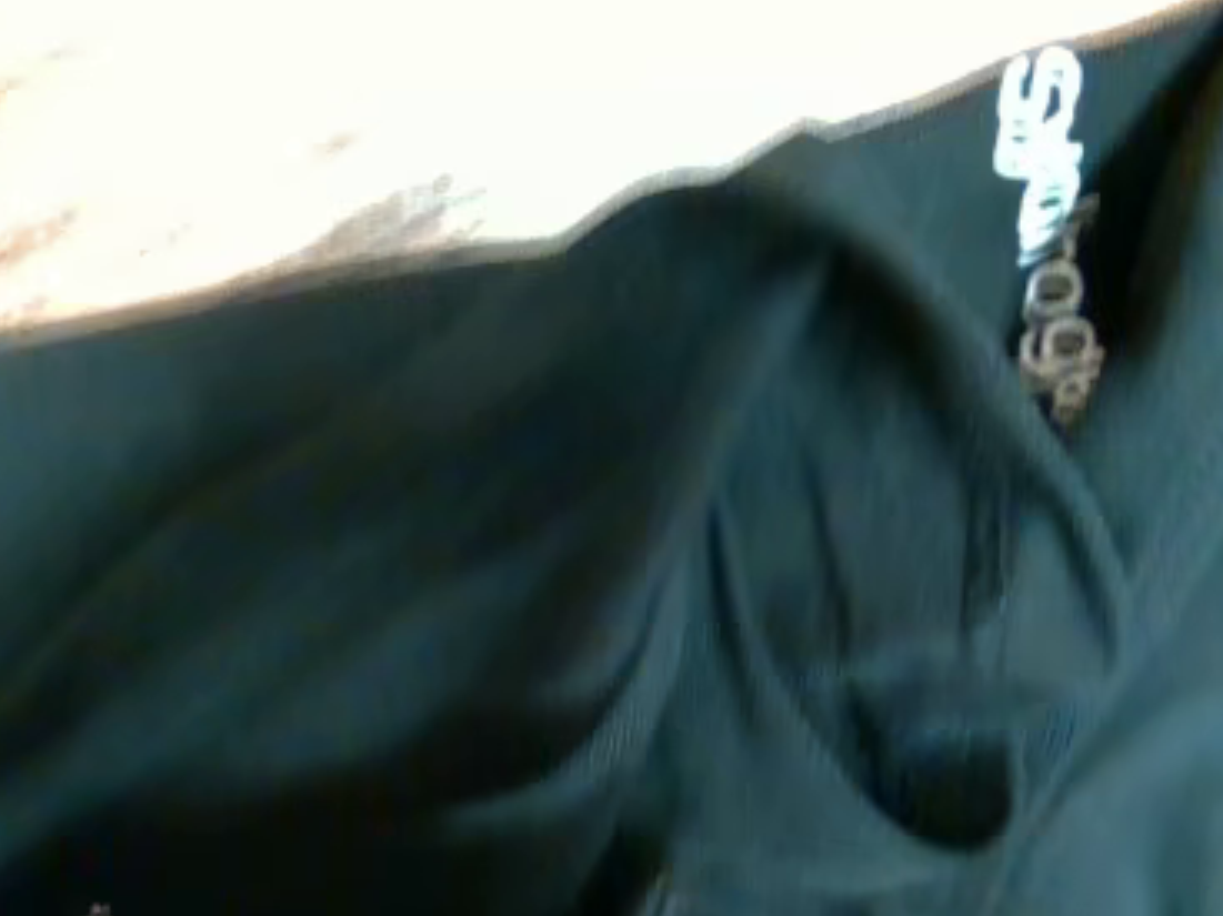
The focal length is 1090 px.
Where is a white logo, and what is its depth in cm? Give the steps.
Location: (1041, 78)
Edges: (1031, 56), (1069, 424)
Apparent size = sqrt((1069 - 1031)^2 + (424 - 56)^2) = 370 px
Actual size: about 5.6 cm
Depth = focal length * actual size / apparent size = 1090 * 5.6 / 370 = 16.5 cm
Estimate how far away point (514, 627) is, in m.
0.151
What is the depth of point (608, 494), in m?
0.150
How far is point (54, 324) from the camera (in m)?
0.154
